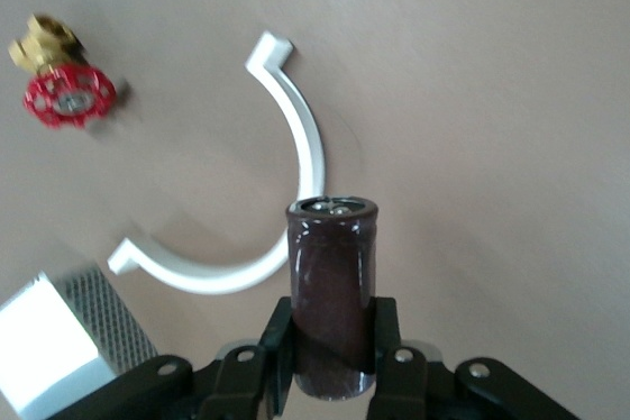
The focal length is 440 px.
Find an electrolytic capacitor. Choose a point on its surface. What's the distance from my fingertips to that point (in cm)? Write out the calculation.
Where the fingertips would meet: pixel (335, 337), depth ≈ 16.4 cm
Electrolytic capacitor: pixel (332, 282), depth ≈ 13.1 cm
Forward = object depth - fingertip depth = 13.1 - 16.4 = -3.3 cm
Right of the fingertips ≈ 0.1 cm
Down from the fingertips ≈ -2.9 cm
Distance = √(forward² + right² + down²) = √((-3.3)² + 0.1² + (-2.9)²) = 4.4 cm
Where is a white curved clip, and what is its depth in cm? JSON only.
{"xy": [303, 147], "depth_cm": 25.9}
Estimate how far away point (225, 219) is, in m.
0.303
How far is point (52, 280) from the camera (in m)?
0.298
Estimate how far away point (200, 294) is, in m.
0.317
